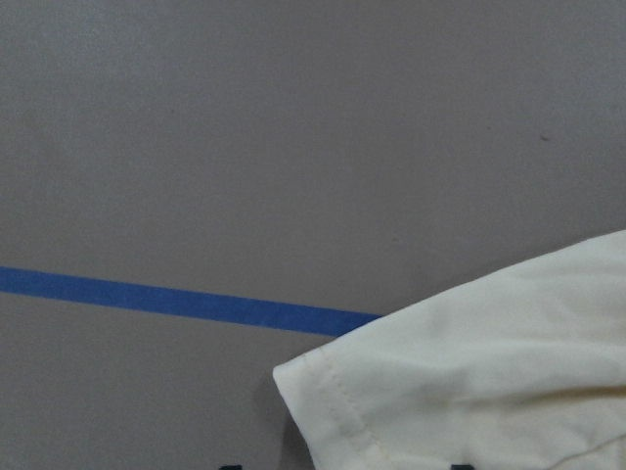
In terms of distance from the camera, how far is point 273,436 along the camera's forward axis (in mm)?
165

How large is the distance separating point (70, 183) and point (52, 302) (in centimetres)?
5.0

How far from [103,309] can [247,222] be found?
6.7 cm

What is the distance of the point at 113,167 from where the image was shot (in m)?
0.19

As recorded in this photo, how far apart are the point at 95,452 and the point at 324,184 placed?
13.4cm

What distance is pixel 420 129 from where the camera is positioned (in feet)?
0.60

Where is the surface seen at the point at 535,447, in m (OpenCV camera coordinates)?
(0.072, 0.068, 0.147)

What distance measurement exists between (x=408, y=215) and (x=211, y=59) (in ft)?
0.35

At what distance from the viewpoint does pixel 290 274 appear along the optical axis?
17.6 cm

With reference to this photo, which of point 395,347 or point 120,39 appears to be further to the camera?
point 120,39

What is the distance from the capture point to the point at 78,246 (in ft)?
0.61

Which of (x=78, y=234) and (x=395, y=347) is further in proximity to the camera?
(x=78, y=234)

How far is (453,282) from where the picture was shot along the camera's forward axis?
0.557 ft

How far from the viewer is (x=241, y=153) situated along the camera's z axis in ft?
0.61

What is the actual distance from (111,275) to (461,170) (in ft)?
0.47

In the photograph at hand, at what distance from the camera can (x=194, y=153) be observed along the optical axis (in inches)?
7.45

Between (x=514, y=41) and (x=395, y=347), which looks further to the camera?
(x=514, y=41)

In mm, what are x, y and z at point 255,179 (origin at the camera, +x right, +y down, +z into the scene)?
(-23, -24, 185)

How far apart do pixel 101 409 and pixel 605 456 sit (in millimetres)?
175

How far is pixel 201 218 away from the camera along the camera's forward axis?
0.18m

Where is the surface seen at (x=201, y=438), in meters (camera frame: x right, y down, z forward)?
(-0.041, 0.074, 0.167)
